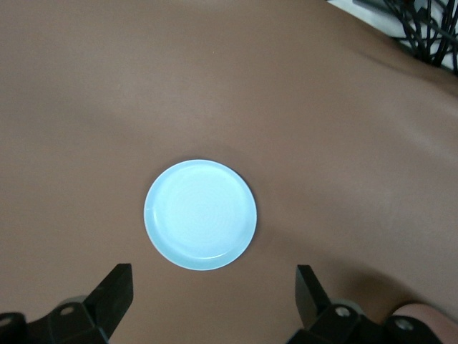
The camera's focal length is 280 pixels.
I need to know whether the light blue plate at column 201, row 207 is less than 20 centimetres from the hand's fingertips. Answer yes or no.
No
